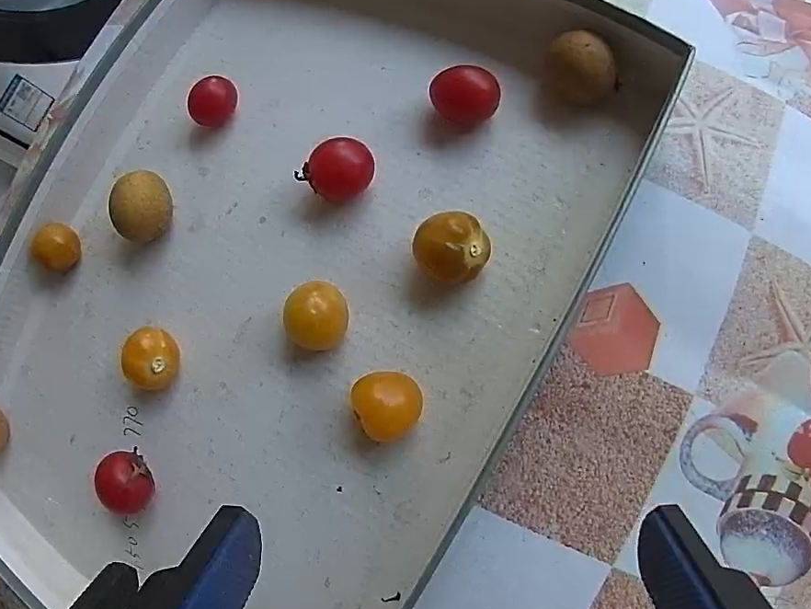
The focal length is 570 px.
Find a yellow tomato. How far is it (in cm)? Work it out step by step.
Pixel: (315, 312)
Edges: (315, 281), (315, 350)
Size in the image = 350 − 281 = 69 px
Real size ≈ 2.2 cm
Distance = focal length × real size / size in the image = 570 × 2.2 / 69 = 18.2 cm
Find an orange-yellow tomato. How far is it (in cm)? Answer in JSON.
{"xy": [152, 353], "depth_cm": 17.5}
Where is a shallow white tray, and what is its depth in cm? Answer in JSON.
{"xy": [331, 25], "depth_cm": 19.9}
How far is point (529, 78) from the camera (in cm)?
18.9
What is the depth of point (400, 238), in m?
0.187
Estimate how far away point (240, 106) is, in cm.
19.9
